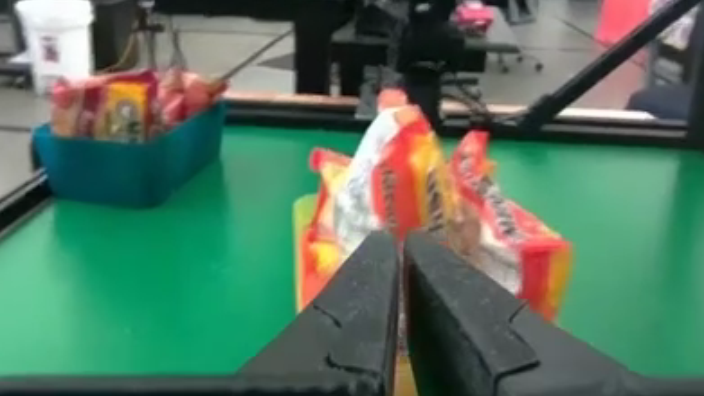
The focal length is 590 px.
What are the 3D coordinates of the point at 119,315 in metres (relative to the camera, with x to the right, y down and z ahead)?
(-0.155, 0.078, 0.394)

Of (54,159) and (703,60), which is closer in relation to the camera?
(54,159)

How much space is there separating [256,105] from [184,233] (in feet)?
1.125

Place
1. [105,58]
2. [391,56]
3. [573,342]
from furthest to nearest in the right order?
[105,58] > [391,56] > [573,342]

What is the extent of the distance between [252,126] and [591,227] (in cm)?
43.2

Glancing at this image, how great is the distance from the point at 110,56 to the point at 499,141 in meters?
3.743

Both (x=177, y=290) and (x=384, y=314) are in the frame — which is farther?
(x=177, y=290)

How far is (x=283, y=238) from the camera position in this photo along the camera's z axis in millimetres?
498

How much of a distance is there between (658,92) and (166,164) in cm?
218.4

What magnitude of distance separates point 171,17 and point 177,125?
0.703 metres

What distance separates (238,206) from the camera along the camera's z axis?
550 mm

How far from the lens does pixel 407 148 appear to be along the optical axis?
9.64 inches

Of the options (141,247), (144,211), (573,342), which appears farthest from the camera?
(144,211)

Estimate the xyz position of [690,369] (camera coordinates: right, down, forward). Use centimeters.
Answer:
(20.6, 10.4, 36.3)

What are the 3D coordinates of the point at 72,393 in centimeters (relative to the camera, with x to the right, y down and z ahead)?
(-1.7, 1.2, 3.6)

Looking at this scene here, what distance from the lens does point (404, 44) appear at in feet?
2.249

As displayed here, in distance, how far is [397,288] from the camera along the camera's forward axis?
84 millimetres

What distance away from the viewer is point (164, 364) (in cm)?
35.4

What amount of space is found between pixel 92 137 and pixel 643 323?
1.517 ft

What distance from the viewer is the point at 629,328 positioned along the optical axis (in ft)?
1.309

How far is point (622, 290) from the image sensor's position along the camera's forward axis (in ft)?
1.444

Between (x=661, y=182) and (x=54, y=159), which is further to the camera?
(x=661, y=182)

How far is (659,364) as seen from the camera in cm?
36.8
